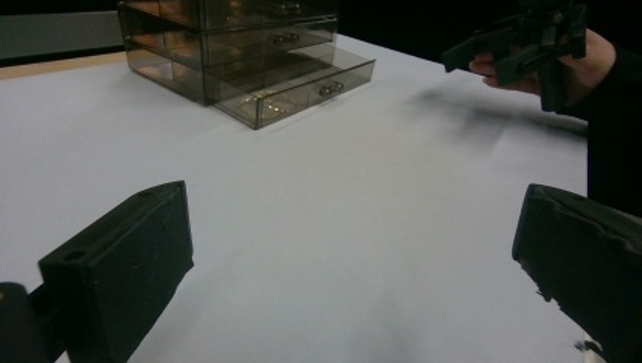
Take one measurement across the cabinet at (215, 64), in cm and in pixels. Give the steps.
True size ~ 29.5 cm
Edge pixels: (129, 64), (373, 64)
Size in pixels = 373 - 129 = 244 px
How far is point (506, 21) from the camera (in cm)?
38.1
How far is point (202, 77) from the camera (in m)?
0.316
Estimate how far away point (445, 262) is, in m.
0.202
